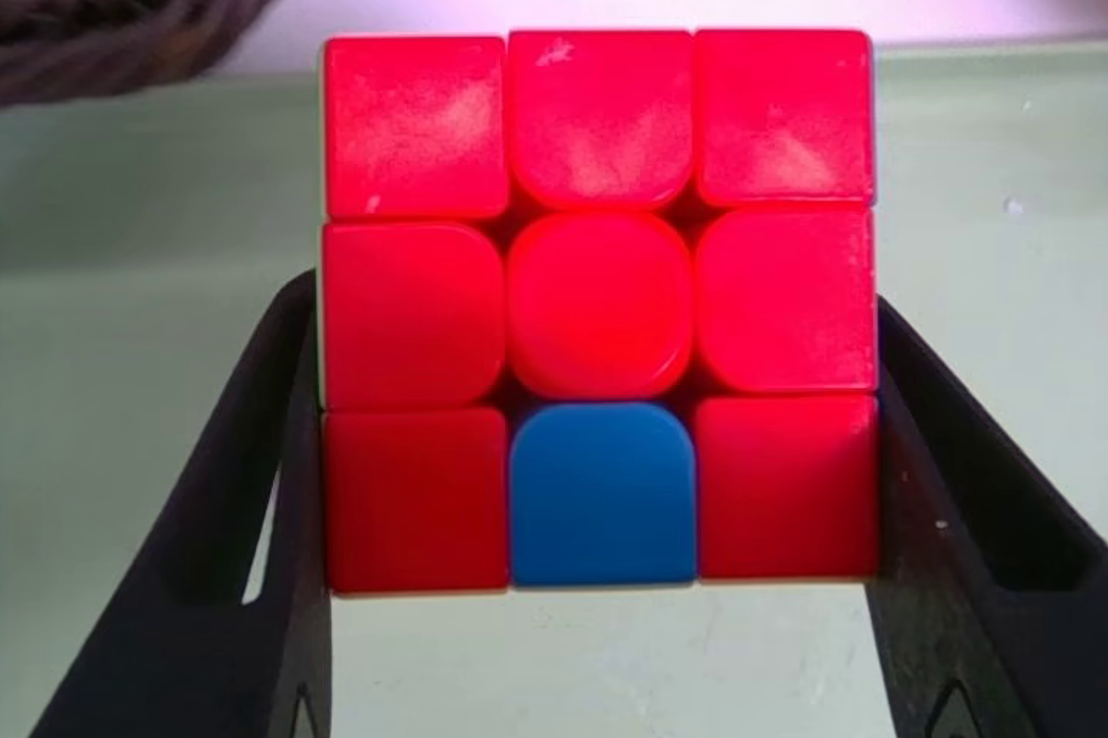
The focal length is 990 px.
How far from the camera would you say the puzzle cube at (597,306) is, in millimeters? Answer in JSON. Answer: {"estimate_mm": 106}
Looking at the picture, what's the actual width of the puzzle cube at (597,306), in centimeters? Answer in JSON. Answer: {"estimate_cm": 5.9}
